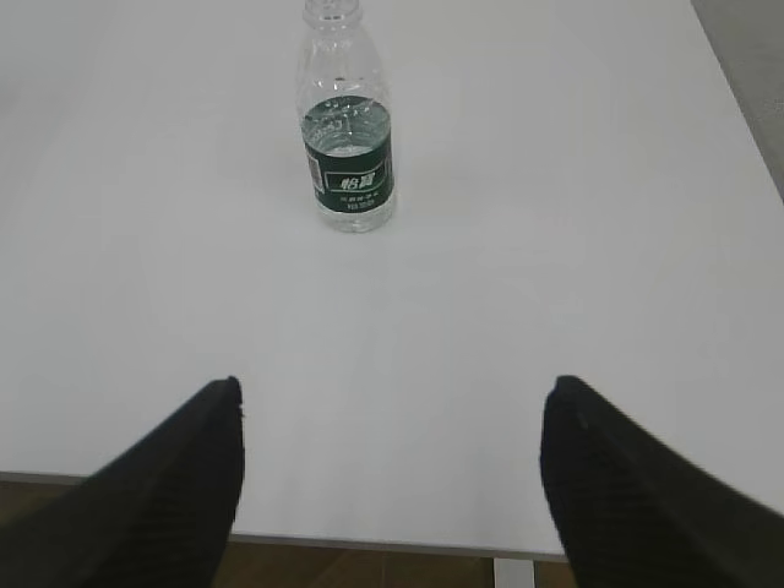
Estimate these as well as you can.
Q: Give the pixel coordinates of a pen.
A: not in frame
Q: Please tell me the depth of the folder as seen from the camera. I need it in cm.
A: not in this picture
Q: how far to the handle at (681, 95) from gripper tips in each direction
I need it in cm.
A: handle not visible
